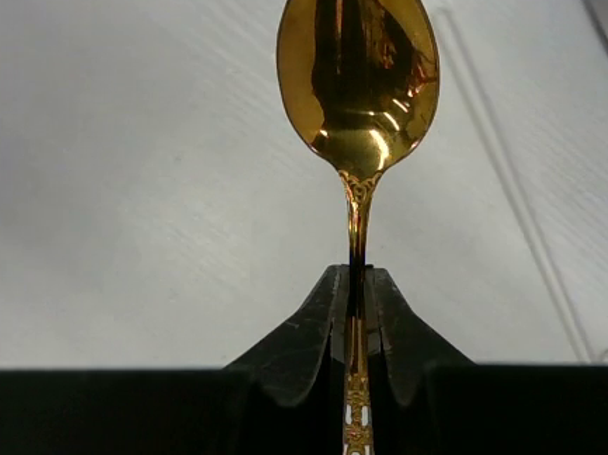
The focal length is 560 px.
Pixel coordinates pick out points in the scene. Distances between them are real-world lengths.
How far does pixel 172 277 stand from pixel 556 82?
7.95 inches

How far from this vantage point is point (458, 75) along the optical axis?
234 mm

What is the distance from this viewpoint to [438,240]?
0.25 meters

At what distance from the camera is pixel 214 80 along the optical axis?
253 millimetres

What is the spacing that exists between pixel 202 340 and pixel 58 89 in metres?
0.14

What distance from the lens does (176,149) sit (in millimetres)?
264

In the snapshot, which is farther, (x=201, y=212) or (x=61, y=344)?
(x=61, y=344)

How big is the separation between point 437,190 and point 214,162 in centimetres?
10.5

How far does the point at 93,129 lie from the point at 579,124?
22.3 cm

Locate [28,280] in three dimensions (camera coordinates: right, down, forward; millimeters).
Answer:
(-139, 26, 295)

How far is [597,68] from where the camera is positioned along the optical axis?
0.22 meters

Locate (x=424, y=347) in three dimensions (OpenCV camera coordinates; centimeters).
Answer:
(1.9, 1.9, 8.8)

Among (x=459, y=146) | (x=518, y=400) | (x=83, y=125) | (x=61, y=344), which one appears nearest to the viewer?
(x=518, y=400)

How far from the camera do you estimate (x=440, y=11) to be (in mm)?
229

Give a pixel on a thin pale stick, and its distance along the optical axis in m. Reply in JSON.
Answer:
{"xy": [501, 169], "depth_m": 0.241}

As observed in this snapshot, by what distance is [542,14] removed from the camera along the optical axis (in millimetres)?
222

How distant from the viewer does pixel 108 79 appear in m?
0.26

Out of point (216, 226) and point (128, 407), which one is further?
point (216, 226)
